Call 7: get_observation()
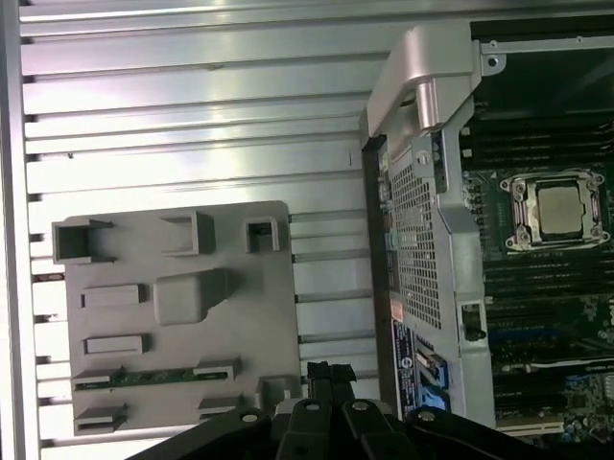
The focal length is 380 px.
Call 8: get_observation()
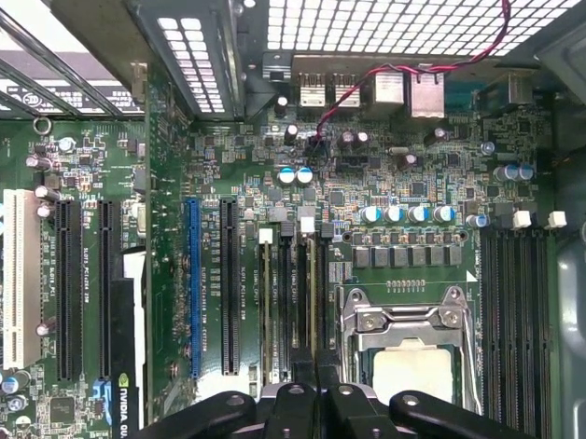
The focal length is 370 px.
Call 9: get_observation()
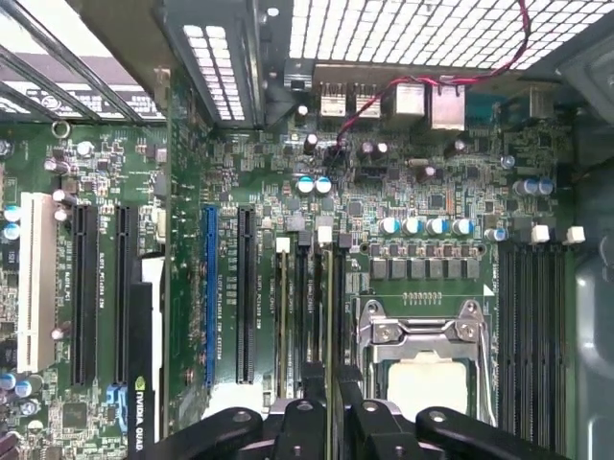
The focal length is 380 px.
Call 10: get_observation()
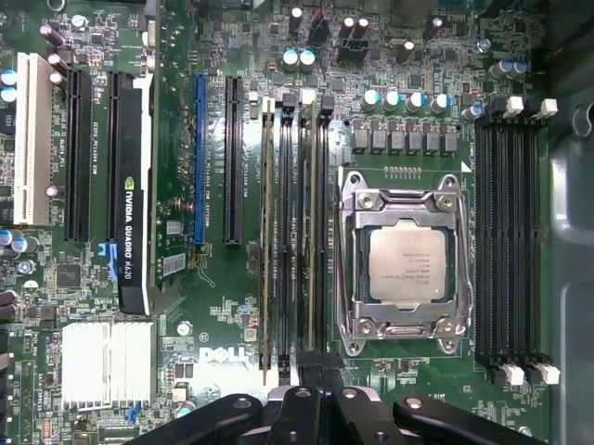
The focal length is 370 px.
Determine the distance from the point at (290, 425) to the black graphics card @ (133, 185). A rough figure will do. 9cm.
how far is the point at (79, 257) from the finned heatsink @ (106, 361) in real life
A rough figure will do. 6cm.
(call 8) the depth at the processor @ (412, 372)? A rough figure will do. 20cm.
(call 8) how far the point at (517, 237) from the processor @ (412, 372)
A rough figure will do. 10cm.
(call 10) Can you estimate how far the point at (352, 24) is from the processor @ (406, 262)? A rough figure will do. 13cm.
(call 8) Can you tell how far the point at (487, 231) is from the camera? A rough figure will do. 21cm.
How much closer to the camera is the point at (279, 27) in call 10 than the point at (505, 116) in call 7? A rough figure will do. 15cm.
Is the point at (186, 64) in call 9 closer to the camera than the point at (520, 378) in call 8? Yes.
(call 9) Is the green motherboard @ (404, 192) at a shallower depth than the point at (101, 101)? No.
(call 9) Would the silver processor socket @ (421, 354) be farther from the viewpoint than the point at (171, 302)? Yes.
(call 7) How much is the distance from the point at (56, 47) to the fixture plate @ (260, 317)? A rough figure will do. 34cm.
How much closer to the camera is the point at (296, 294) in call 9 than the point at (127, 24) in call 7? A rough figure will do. 18cm.
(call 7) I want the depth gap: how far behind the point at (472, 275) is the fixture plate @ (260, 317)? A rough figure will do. 16cm.
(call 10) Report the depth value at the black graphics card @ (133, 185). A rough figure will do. 13cm.
